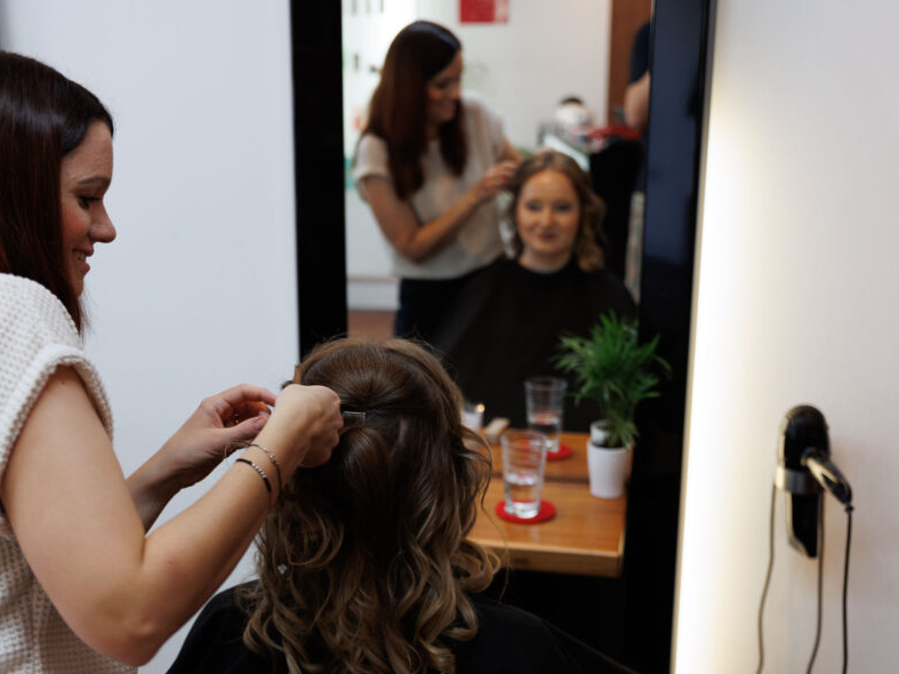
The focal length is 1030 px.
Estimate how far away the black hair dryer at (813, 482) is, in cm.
178.5
